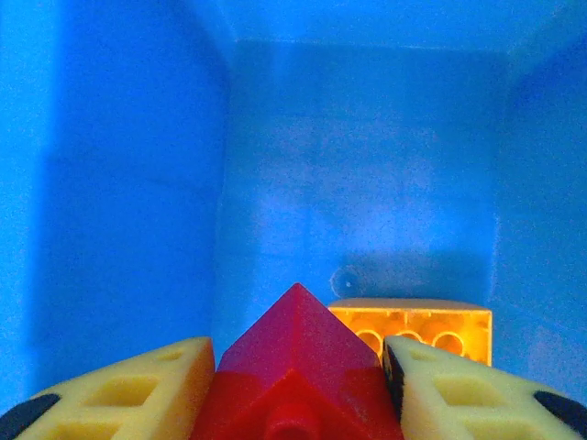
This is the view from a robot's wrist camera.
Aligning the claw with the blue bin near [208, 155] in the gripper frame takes 3.5cm left and 3.2cm up.
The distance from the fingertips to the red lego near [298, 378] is 3.1cm.
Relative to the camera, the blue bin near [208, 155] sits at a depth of 14.7cm.
